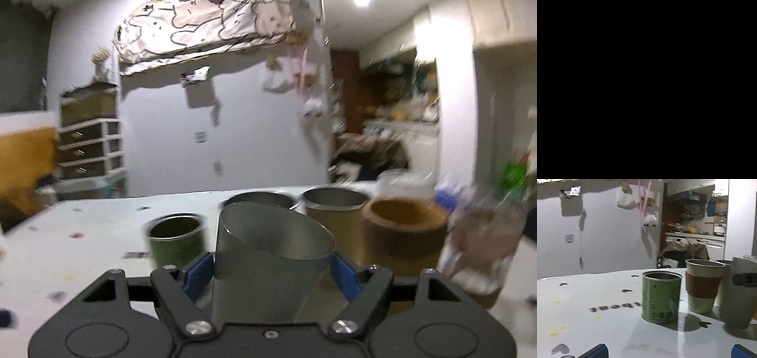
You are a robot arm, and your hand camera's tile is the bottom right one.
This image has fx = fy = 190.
Prompt: What depth does the camera see the cluttered kitchen at (695, 225) at? Use inches. Answer in a sentence.
Response: The camera sees the cluttered kitchen at (695, 225) at a depth of 131.0 in.

Prompt: The white table at (545, 319) to the cluttered kitchen at (695, 225), how far? Use inches. Answer in a sentence.
Response: A straight line from the white table at (545, 319) to the cluttered kitchen at (695, 225) would be 131.1 in long.

Prompt: Straight-line distance, the green tin at (661, 297) to the spot at (549, 335)? Use inches. Answer in a sentence.
Response: A string stretched from the green tin at (661, 297) to the spot at (549, 335) would measure 7.8 in.

Prompt: How far off is the sleeved cup at (704, 285) from whoever took this picture? Use inches. Answer in a sentence.
Response: The distance from the camera to the sleeved cup at (704, 285) is 13.3 in.

Prompt: What's the z-distance of the spot at (549, 328) from the camera? Use inches. Answer in a sentence.
Response: The camera depth at the spot at (549, 328) is 11.1 in.

Prompt: Of the spot at (667, 219) and the white table at (545, 319), which has the smaller depth? Answer in a sentence.
Response: Between the spot at (667, 219) and the white table at (545, 319), the one closer to the camera is the white table at (545, 319).

